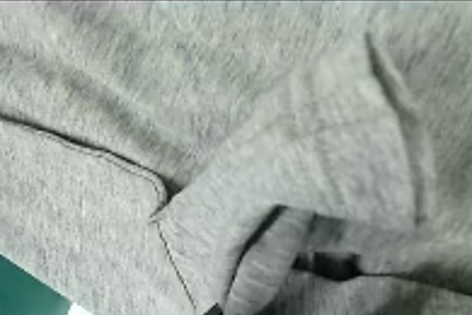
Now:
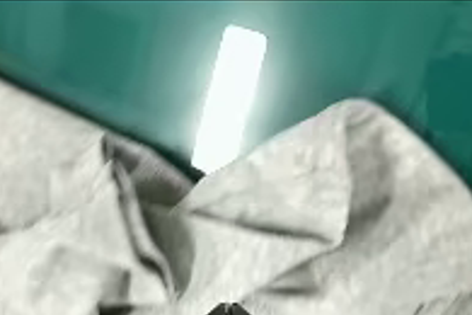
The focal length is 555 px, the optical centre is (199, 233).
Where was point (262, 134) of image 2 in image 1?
out of view
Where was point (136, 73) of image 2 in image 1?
out of view
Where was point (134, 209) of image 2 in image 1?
out of view
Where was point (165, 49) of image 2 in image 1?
out of view
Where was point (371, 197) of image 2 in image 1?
out of view
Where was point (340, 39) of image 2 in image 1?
out of view
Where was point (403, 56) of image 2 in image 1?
out of view
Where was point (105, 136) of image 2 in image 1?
out of view
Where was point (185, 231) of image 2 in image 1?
out of view
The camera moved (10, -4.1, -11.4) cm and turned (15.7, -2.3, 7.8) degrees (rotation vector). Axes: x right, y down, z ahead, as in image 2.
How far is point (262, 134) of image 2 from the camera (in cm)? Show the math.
In image 1: out of view, so can't triangulate
Depth by eye ≈ 23.9 cm
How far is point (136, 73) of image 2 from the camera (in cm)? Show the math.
In image 1: out of view, so can't triangulate
Depth by eye ≈ 25.2 cm
